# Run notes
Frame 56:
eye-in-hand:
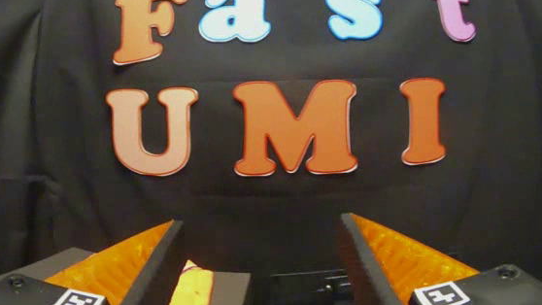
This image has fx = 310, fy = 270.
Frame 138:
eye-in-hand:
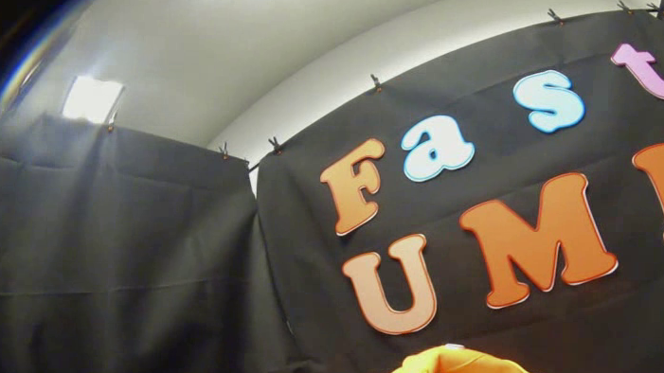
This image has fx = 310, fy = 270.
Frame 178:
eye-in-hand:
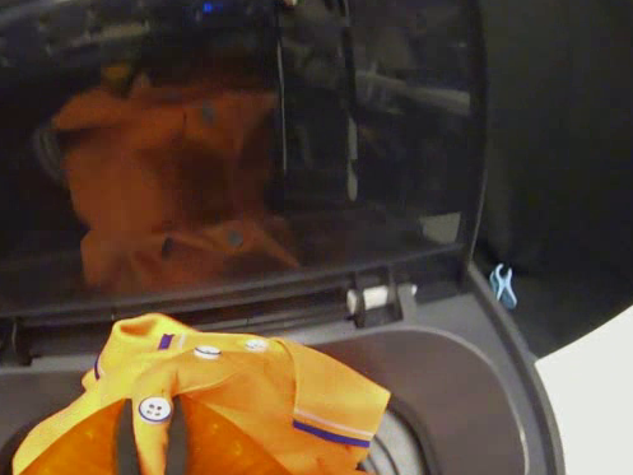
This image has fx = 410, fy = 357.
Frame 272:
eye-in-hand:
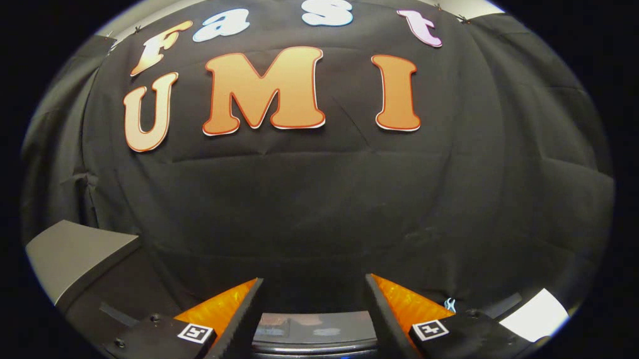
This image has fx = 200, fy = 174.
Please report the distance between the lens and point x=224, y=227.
58.9 cm
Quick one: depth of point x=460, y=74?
58.0 cm
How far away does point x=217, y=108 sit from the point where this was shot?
52.1 cm
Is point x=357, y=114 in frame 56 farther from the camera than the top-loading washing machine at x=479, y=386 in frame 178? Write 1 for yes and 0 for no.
1
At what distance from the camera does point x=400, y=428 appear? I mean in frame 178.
25.8 cm
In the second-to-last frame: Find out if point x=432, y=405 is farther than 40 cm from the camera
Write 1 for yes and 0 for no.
0
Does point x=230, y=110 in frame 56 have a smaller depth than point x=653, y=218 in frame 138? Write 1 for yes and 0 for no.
0
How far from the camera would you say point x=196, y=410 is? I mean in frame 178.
11.3 cm
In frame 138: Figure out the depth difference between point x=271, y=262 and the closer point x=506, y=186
37.5 cm
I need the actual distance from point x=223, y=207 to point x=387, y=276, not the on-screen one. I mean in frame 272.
68.6 cm
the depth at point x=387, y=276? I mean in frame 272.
69.8 cm
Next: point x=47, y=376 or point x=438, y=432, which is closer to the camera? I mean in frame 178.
point x=47, y=376
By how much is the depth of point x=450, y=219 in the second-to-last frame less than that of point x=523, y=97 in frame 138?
53.9 cm
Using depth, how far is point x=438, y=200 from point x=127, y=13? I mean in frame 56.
131.8 cm
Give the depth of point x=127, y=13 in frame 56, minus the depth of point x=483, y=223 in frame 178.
-17.0 cm
